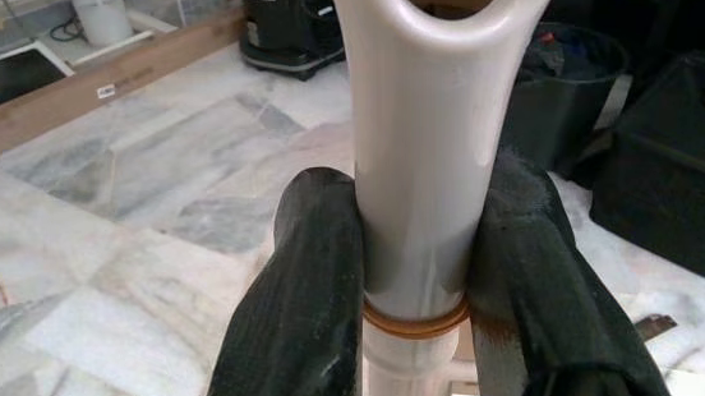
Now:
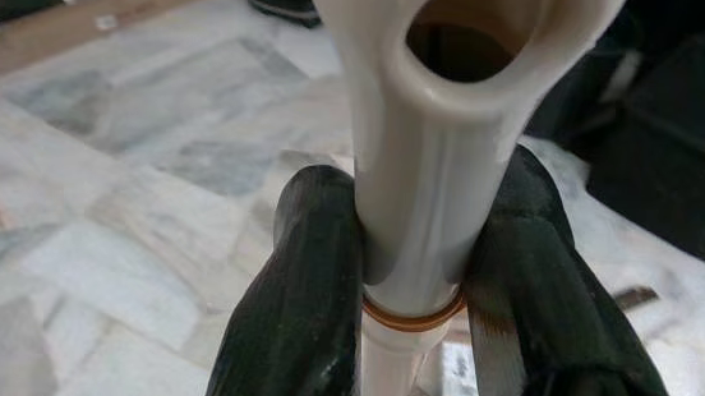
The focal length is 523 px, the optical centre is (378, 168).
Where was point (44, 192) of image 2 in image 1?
[47, 263]
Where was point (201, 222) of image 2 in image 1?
[203, 282]
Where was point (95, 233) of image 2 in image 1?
[98, 301]
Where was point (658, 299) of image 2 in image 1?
[676, 326]
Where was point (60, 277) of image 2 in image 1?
[64, 350]
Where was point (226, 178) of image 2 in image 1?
[227, 235]
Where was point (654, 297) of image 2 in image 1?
[672, 324]
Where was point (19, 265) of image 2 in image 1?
[23, 340]
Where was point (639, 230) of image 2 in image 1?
[649, 255]
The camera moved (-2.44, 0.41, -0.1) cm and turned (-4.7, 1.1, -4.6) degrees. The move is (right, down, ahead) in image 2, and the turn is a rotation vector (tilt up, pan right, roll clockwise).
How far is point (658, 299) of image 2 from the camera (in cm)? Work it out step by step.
In image 1: (676, 326)
Lens distortion: small
Without the rotation = (676, 326) rotated by (4.7, -1.1, 4.6) degrees = (645, 301)
Disparity in x = 645 - 658 = -13 px
Pixels from centre = 645 - 378 = 267 px
Depth = (focal length * move right - pixels from centre * move ahead) / disparity = (523 * (-2.44) - 267 * (-0.1)) / (-13) = (-1276.12 - (-26.7)) / (-13) = -1249.42 / (-13) = 96.1 cm
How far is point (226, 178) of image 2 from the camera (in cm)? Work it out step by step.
In image 1: (227, 235)
Lens distortion: small
Without the rotation = (227, 235) rotated by (4.7, -1.1, 4.6) degrees = (214, 179)
Disparity in x = 214 - 226 = -12 px
Pixels from centre = 214 - 378 = -164 px
Depth = (focal length * move right - pixels from centre * move ahead) / disparity = (523 * (-2.44) - (-164) * (-0.1)) / (-12) = (-1276.12 - 16.4) / (-12) = -1292.52 / (-12) = 107.7 cm
